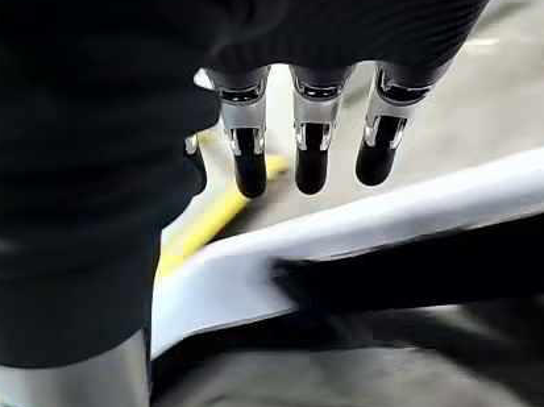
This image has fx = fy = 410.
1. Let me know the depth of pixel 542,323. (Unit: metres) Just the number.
0.148
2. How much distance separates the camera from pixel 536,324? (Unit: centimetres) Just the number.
14.9
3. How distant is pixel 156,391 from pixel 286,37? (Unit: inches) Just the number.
9.9
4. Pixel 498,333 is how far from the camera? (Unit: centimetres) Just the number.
15.8
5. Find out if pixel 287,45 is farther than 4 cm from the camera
yes
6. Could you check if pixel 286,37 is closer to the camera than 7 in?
yes
